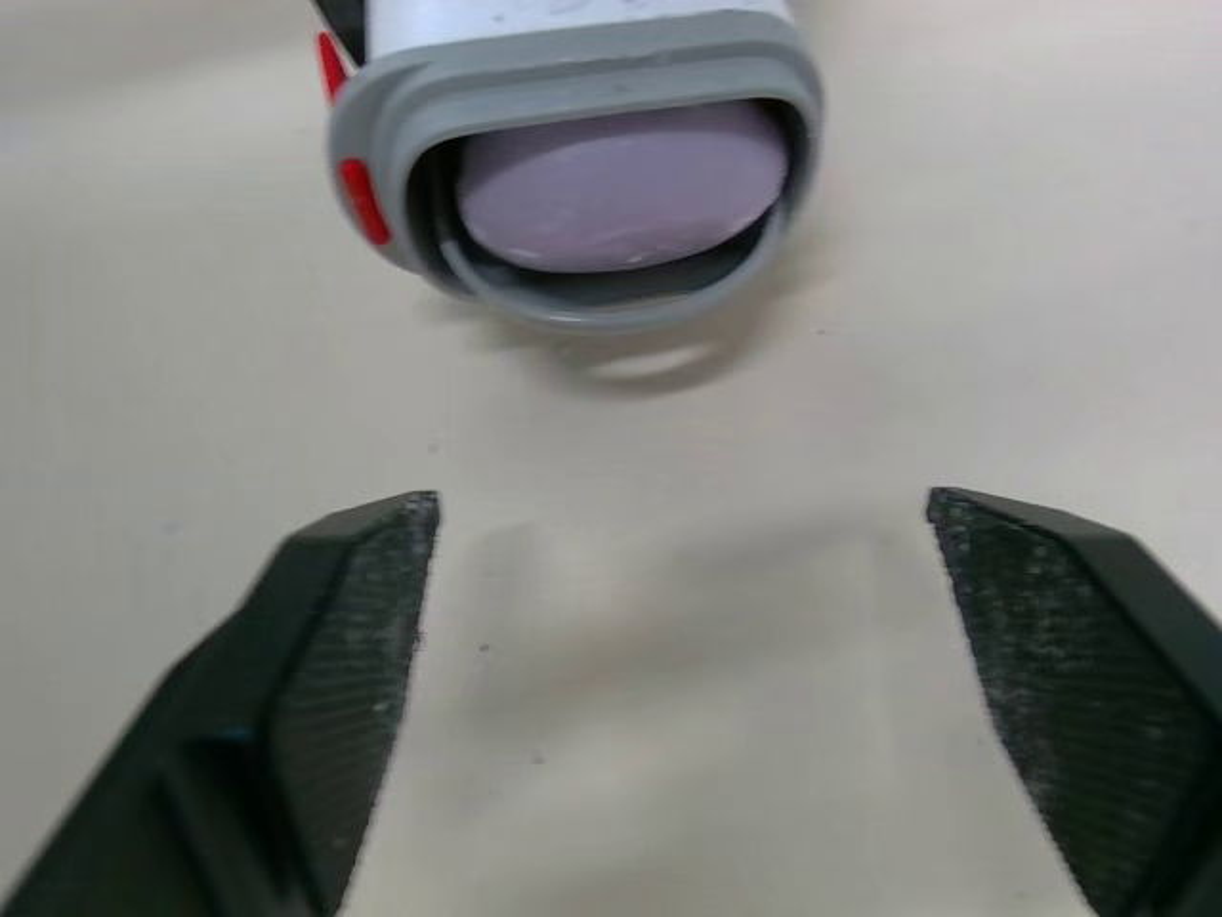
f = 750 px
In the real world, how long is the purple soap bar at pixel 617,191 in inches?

around 1.8 in

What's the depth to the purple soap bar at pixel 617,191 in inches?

around 4.0 in

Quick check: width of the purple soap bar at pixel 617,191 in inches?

around 0.8 in

